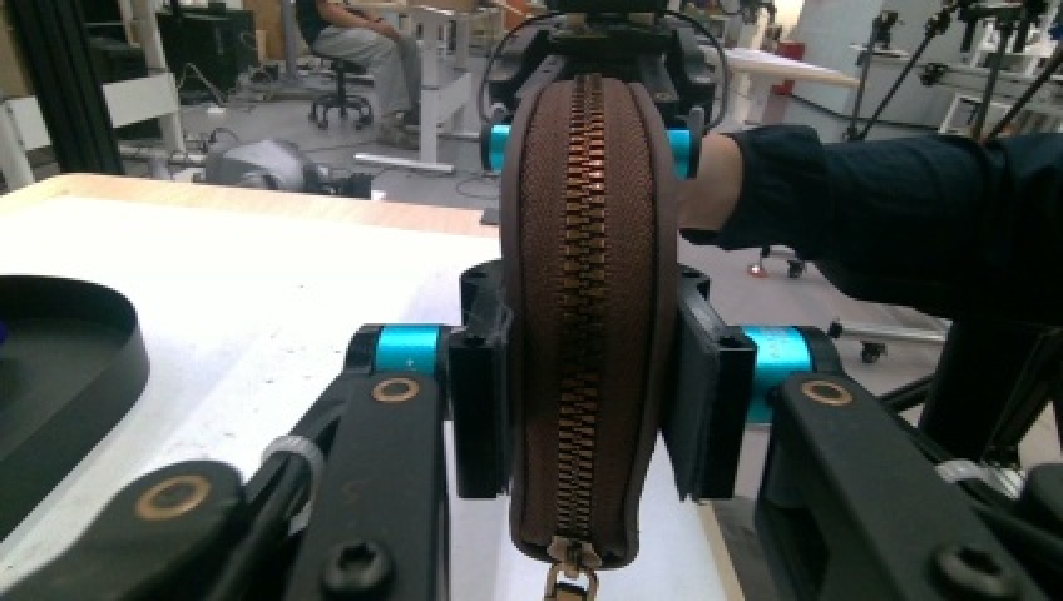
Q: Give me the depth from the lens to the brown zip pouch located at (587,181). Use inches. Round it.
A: 3 inches
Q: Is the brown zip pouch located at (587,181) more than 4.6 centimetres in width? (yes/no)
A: no
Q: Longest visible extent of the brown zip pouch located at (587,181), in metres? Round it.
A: 0.09 metres
